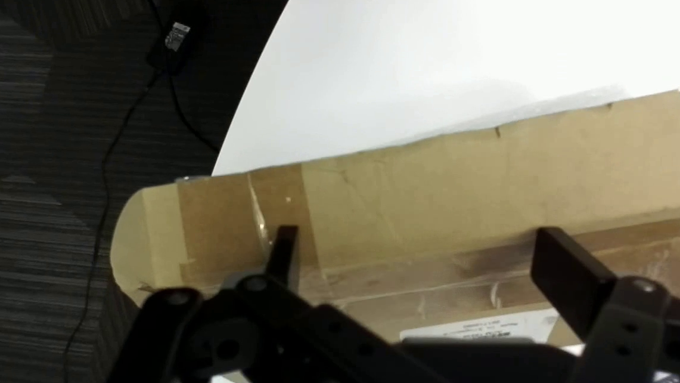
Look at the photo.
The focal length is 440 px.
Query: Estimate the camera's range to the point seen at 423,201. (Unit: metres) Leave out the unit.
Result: 0.161
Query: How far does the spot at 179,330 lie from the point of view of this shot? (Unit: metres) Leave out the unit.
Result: 0.095
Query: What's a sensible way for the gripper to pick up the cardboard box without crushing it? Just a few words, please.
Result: Grip it gently across its narrow side.
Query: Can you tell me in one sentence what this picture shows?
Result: A black gripper is over a brown cardboard box with clear tape and a white label, next to a white surface, with a black cable and adapter on the dark carpet below.
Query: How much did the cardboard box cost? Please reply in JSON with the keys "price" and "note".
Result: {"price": null, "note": "The photo doesn't show what the box cost, so I can't tell."}
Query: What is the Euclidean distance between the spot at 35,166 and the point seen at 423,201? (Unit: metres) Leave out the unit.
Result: 1.328
